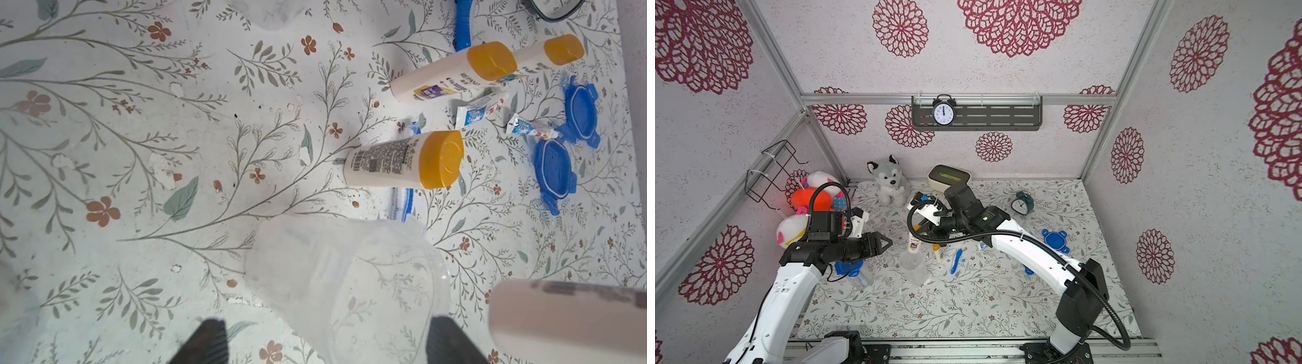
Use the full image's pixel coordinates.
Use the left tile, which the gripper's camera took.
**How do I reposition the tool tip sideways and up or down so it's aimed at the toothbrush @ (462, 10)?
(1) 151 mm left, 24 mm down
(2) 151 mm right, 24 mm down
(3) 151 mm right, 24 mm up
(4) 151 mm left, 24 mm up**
(3)

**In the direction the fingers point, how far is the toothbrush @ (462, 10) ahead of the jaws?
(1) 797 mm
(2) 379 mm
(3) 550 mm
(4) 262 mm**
(2)

